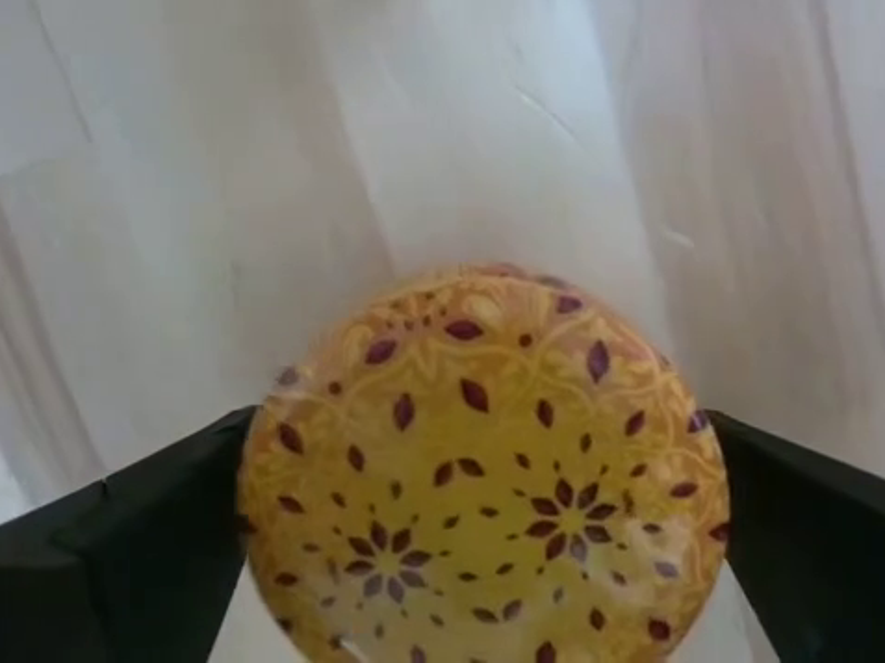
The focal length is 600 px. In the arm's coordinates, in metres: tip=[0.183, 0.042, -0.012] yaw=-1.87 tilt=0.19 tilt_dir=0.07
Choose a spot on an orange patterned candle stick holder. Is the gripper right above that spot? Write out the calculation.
Orange patterned candle stick holder: pixel (481, 480)
Spot straight below the gripper: (484, 434)
Offset right in the image ~ -0.001 m
Offset up in the image ~ 0.006 m (as if seen from straight overhead; perspective puts the point's pixel below the landing spot)
Image right, in the arm's axes = (cos(yaw), sin(yaw)) = (cos(-1.87), sin(-1.87)) = (-0.295, -0.956)
Image up, in the arm's axes = (-sin(yaw), cos(yaw)) = (0.956, -0.295)
Move = offset right * image right + offset up * image up = -0.001 * (-0.295, -0.956) + 0.006 * (0.956, -0.295) = (0.006, -0.001) m
Target = tip + move = (0.183, 0.042) + (0.006, -0.001) = (0.189, 0.041) m
Distance to move = sqrt(0.006**2 + (-0.001)**2) = 0.006 m
Lined up (within 0.02 m)? 0.006 < 0.02, so yes
